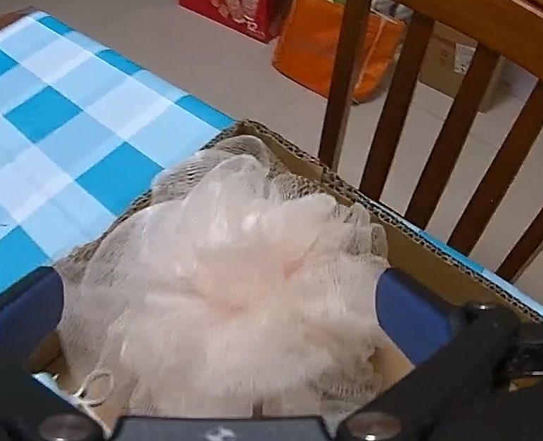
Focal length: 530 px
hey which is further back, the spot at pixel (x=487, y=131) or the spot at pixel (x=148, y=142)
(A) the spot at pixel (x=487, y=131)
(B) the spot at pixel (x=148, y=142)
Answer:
A
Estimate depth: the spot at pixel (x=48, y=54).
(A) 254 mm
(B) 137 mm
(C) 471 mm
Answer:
C
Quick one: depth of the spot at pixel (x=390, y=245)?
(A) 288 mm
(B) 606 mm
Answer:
A
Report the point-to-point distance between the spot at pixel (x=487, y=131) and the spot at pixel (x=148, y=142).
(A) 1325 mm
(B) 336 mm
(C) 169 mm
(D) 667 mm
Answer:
A
